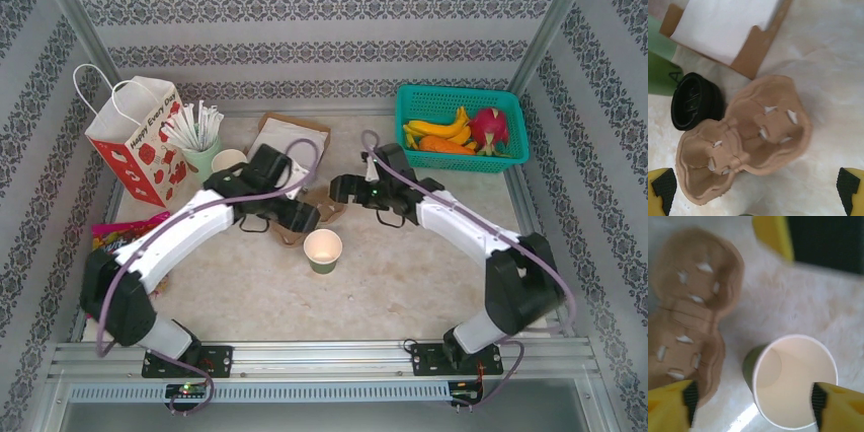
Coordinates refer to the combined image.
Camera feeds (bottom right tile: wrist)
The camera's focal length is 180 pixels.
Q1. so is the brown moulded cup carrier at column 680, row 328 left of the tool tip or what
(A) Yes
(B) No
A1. (A) Yes

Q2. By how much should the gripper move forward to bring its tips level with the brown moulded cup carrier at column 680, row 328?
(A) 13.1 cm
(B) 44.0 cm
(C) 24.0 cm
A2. (A) 13.1 cm

